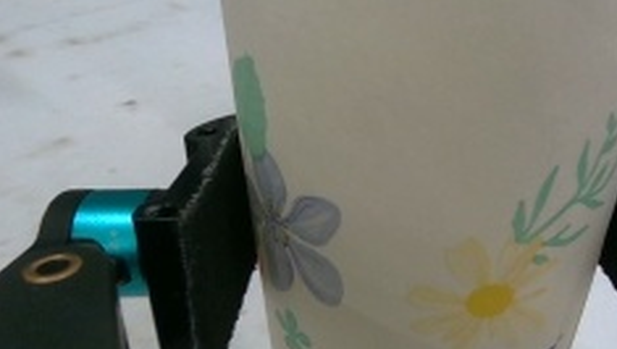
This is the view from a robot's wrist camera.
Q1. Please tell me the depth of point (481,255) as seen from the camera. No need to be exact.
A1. 0.06 m

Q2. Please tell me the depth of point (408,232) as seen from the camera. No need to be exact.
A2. 0.06 m

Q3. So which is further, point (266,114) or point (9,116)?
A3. Point (9,116)

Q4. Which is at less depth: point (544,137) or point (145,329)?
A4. Point (544,137)

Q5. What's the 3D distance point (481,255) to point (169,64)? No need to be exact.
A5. 0.38 m

